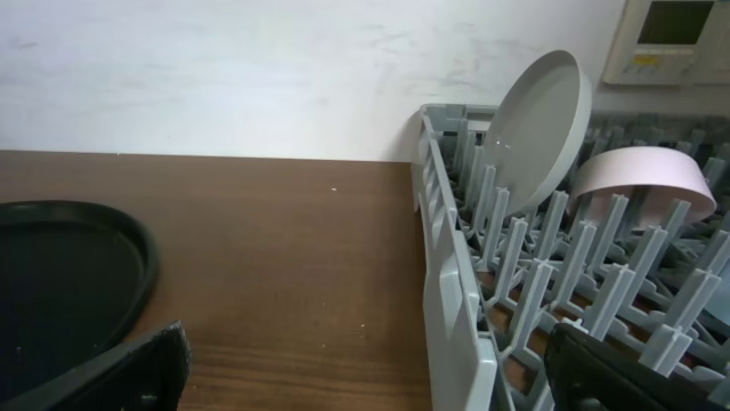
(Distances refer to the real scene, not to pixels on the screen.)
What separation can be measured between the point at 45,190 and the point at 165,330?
0.596 m

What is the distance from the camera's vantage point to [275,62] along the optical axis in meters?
0.559

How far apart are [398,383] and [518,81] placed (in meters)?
0.350

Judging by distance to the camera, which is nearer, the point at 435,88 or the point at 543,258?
the point at 543,258

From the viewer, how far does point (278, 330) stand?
12.36 inches

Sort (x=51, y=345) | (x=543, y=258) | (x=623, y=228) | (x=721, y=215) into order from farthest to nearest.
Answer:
1. (x=721, y=215)
2. (x=623, y=228)
3. (x=543, y=258)
4. (x=51, y=345)

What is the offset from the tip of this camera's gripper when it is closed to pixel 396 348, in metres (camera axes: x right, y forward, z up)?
(0.028, 0.205, -0.083)

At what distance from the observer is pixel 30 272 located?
1.202ft

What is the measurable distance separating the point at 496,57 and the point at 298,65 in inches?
11.68

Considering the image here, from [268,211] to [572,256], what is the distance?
34.8cm

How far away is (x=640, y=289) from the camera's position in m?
0.342

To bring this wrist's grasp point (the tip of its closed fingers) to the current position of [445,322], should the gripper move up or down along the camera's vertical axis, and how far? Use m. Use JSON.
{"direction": "down", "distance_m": 0.040}

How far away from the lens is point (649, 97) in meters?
0.567

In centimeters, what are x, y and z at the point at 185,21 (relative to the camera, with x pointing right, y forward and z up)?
(-25.7, 53.5, 26.7)

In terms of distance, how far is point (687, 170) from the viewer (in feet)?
1.049

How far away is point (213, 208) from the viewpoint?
0.487 meters

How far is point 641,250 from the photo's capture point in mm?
293

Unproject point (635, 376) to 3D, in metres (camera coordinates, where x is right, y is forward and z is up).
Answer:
(0.050, 0.066, -0.031)

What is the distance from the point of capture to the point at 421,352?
11.70 inches

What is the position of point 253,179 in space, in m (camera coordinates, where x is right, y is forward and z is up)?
(-0.165, 0.564, 0.037)

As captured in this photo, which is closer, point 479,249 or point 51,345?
point 51,345

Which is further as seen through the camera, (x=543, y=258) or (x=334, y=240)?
(x=334, y=240)

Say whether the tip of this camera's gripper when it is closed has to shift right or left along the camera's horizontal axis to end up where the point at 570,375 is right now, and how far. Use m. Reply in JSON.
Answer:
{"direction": "right", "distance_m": 0.048}

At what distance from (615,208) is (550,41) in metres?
0.310

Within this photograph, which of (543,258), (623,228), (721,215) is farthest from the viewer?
(721,215)

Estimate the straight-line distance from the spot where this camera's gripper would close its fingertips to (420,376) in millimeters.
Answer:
212

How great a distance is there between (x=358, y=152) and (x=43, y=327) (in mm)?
456
